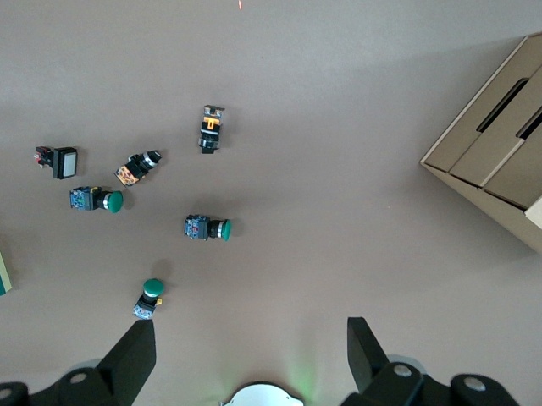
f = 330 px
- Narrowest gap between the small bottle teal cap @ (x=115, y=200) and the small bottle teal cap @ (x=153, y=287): 148 millimeters
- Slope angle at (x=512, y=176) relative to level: 89°
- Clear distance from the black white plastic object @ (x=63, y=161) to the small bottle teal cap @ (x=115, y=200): 71 millimeters
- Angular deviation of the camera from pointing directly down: 19°
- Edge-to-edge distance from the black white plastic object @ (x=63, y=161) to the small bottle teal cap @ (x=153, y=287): 229 millimeters
